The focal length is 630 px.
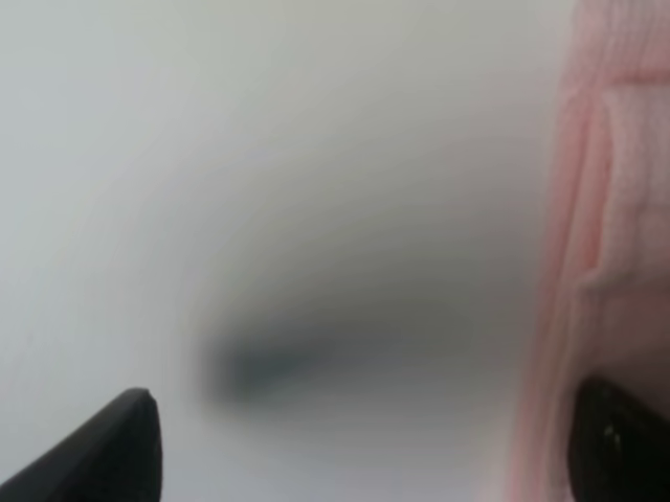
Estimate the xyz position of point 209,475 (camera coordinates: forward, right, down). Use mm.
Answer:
(142, -27, 50)

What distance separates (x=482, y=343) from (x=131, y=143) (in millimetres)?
75

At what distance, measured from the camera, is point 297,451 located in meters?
0.137

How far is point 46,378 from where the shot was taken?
134 mm

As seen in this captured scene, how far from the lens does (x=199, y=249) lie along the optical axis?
0.119m

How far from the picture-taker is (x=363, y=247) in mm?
117

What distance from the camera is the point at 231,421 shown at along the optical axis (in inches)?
5.33

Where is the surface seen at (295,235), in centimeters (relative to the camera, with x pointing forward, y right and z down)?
(11.7, -0.7, -0.2)

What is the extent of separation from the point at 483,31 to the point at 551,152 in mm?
23

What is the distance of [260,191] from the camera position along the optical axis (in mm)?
114

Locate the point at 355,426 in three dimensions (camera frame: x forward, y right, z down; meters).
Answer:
(0.134, 0.004, 0.037)

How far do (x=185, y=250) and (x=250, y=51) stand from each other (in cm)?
3.9

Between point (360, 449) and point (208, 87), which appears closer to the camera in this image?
point (208, 87)

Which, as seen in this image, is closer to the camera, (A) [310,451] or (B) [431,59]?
(B) [431,59]

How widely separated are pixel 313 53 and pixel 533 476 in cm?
9.2

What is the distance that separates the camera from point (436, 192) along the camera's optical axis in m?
0.112

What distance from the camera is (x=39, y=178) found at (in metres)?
0.115

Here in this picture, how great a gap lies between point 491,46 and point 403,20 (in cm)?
1.4

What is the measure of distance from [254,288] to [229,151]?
27mm

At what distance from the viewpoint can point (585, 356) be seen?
116 mm

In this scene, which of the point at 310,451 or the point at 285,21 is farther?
the point at 310,451
